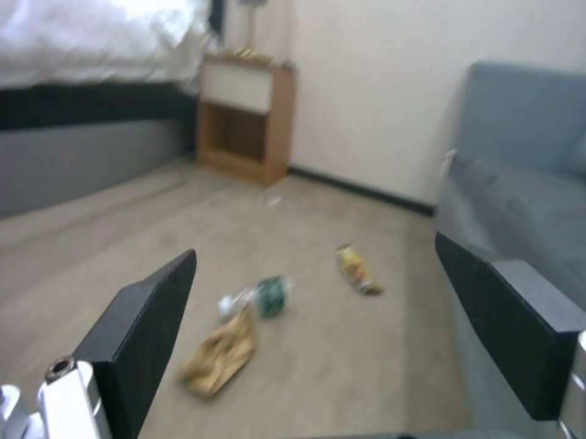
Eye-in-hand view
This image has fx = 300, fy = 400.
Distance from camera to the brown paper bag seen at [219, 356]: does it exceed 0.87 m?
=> no
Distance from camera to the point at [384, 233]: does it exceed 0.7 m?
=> yes
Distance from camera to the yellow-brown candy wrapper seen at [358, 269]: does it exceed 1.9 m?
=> no
